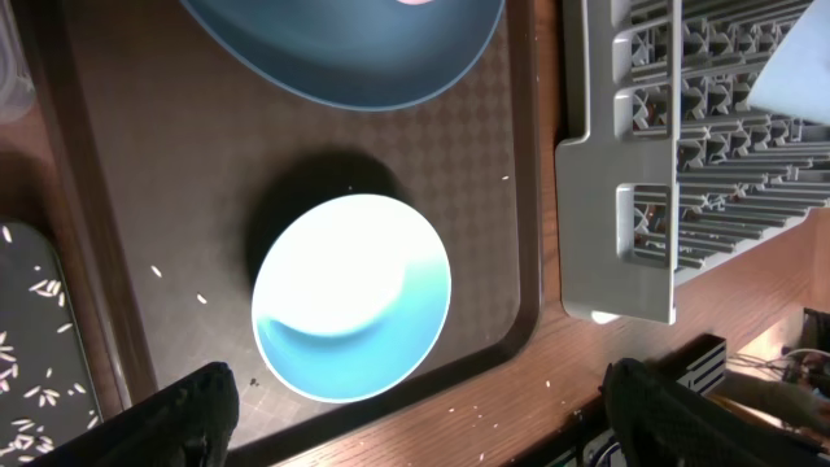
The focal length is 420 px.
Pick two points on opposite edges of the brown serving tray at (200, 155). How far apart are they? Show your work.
Real size ≈ 30.2 cm
Edge pixels: (79, 232), (540, 223)
Apparent size = √((540 − 79)² + (232 − 223)²) = 461 px
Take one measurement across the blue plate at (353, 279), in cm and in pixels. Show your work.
Real size ≈ 12.0 cm
Edge pixels: (291, 388), (411, 208)
Apparent size = √((411 − 291)² + (388 − 208)²) = 216 px
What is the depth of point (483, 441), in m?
0.375
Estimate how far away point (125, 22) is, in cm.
20.2
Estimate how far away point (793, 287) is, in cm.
70.9
